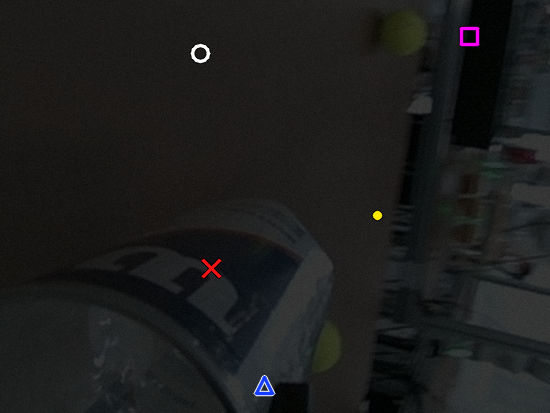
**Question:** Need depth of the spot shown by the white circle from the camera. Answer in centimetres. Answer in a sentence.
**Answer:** The spot shown by the white circle appears at a camera distance of 54.1 cm.

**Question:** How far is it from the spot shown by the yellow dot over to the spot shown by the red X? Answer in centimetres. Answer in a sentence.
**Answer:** The distance from the spot shown by the yellow dot to the spot shown by the red X is 116.4 cm.

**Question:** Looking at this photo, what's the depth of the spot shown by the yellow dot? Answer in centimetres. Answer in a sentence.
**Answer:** Looking through the camera, the spot shown by the yellow dot is about 131.4 cm away.

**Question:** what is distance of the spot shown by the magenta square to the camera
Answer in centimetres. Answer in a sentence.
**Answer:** The spot shown by the magenta square appears at a camera distance of 193.2 cm.

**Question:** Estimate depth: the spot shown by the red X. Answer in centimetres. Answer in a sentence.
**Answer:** From the lens, the spot shown by the red X is about 16.7 cm away.

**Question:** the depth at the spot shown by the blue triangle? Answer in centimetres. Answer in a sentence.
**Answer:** From where the picture was taken, the spot shown by the blue triangle is about 14.9 cm away.

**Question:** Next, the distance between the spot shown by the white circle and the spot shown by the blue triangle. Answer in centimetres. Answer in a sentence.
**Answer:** The 3D distance between the spot shown by the white circle and the spot shown by the blue triangle comes to 42.3 cm.

